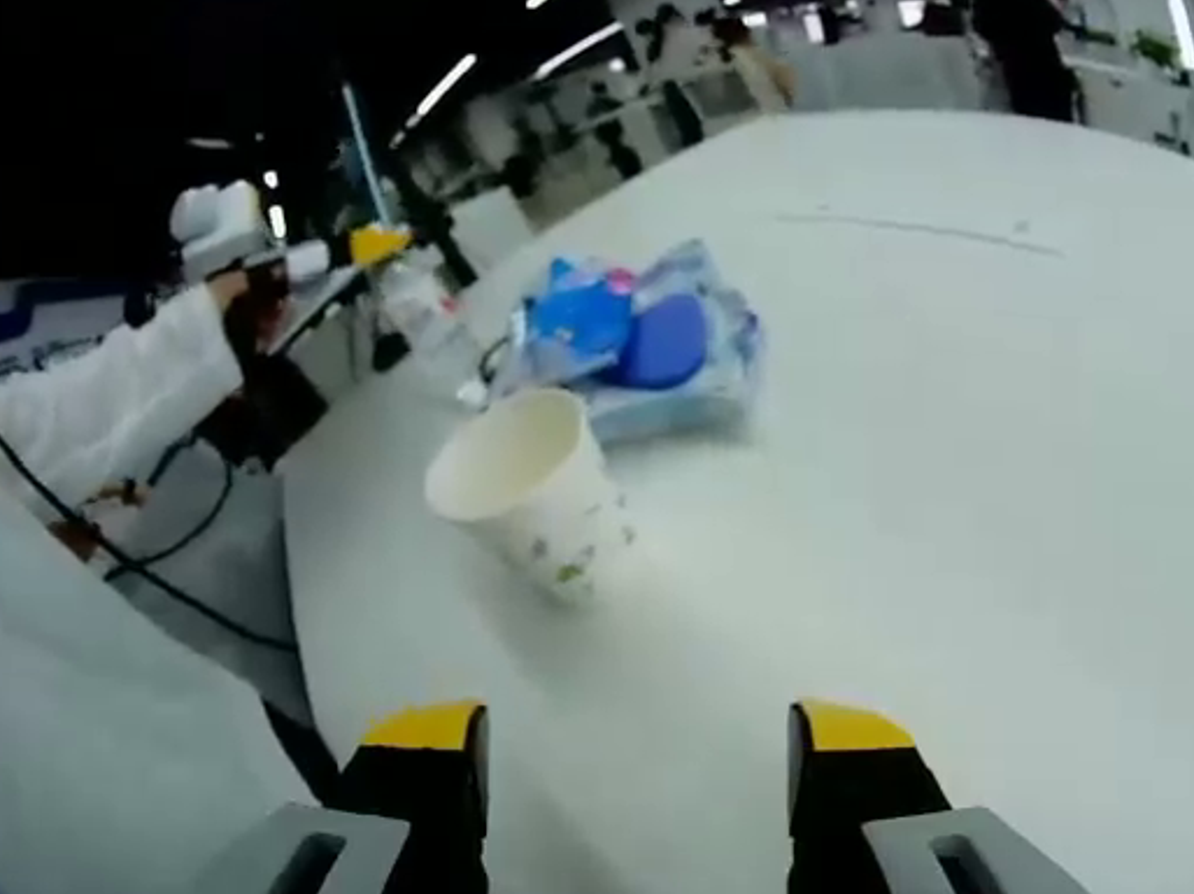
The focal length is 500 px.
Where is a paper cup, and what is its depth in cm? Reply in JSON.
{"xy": [576, 534], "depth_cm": 17.7}
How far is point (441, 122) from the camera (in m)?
3.423
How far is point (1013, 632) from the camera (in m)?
0.127
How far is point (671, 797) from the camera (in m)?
0.147
